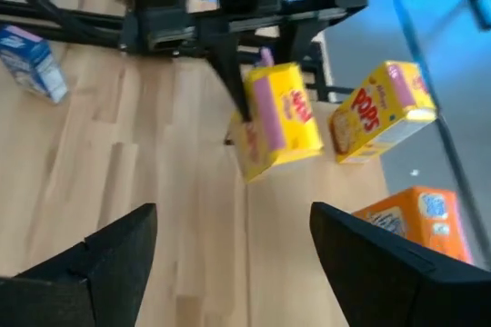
Gust hitting the orange box located at (416, 213) on its centre-facing side: would it move right or left in the photo?
[A] left
[B] right
=> B
If this photo were cut into a left photo and a right photo, which one, right or left, would the yellow box located at (388, 108) mostly be missing from?
[A] left
[B] right
=> A
